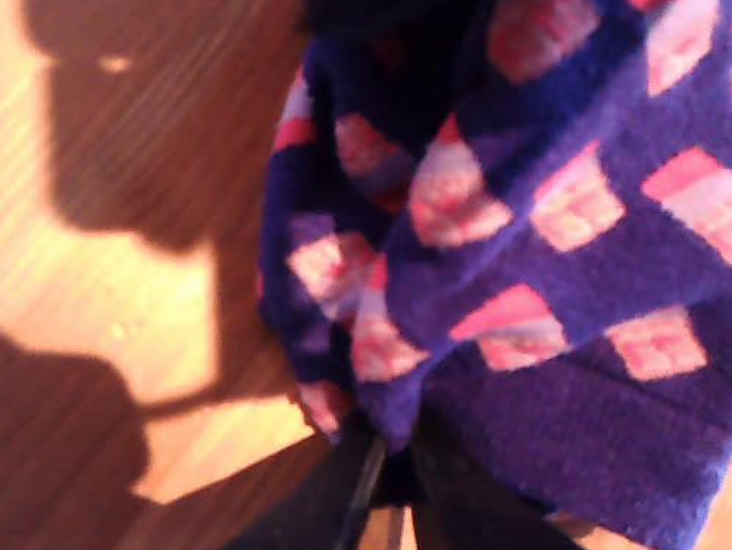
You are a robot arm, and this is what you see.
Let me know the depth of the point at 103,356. Approx. 121 mm.
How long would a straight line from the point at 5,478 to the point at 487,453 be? Approx. 84 mm.
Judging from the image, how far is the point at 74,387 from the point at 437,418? Approx. 65 mm.
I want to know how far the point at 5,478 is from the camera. Approx. 116 mm.
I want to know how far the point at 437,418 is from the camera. Approx. 122 mm.
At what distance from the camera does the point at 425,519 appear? Approx. 104 mm.
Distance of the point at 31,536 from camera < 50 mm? No.
